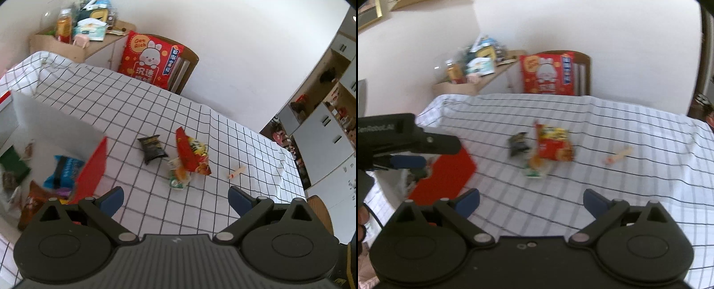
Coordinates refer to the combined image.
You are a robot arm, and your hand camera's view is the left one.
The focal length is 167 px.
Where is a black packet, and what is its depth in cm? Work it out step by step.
Position in the image: (152, 149)
Edge pixels: (142, 151), (161, 144)
Apparent size = √((161 - 142)² + (151 - 144)²) = 20 px
Physical size ≈ 4.3 cm
Depth = focal length × physical size / apparent size = 167 × 4.3 / 20 = 35.9 cm
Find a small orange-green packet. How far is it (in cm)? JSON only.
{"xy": [179, 176], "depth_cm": 33.7}
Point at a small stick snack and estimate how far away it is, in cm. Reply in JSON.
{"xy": [236, 173], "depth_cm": 43.9}
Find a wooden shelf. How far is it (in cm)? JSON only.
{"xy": [68, 48], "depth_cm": 45.5}
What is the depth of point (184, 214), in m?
0.321
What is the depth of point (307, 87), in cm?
213.1
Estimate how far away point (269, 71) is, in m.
0.972
